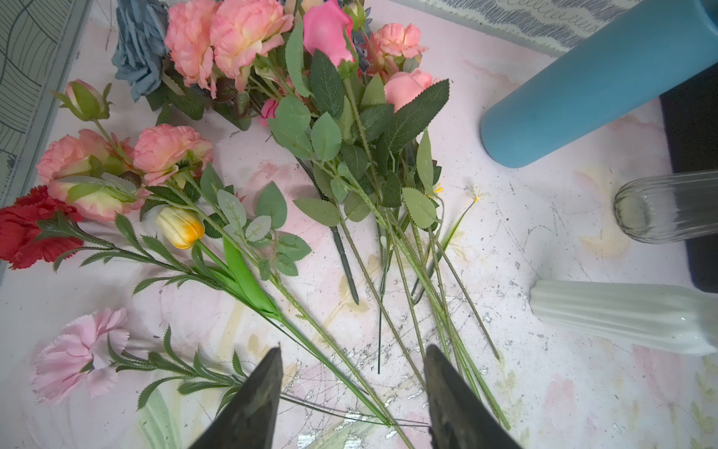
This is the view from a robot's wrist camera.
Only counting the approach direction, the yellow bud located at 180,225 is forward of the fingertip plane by 15.5 cm.
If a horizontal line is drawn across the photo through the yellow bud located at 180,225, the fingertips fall below it.
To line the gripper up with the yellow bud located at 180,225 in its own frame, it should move 16.9 cm left and 2.9 cm down.
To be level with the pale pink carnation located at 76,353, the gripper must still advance 7.4 cm.
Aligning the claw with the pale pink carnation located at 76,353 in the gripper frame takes 22.7 cm left and 9.6 cm down.
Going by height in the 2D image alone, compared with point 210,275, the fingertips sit lower.
